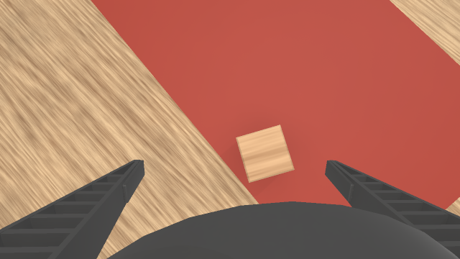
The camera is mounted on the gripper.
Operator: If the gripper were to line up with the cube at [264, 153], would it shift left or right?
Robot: Right.
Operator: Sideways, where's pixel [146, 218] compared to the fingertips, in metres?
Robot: 0.078 m left.
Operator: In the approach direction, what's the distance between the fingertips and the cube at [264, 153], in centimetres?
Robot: 5.7 cm.
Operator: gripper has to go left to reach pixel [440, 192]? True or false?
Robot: False.
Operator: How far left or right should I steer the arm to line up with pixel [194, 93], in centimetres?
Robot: 3.3 cm left.
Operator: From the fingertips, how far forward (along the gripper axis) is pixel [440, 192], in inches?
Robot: 2.4 in.
